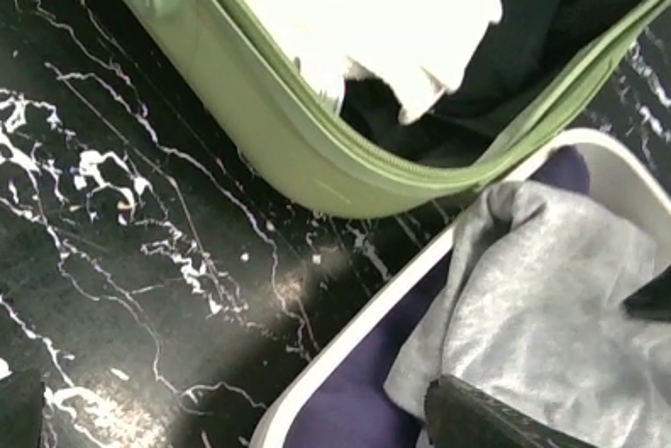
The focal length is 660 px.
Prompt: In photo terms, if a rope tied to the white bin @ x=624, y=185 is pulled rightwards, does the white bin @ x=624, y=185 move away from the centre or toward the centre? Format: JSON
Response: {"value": "away from the centre"}

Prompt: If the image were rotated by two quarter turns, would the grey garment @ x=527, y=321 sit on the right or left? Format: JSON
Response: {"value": "left"}

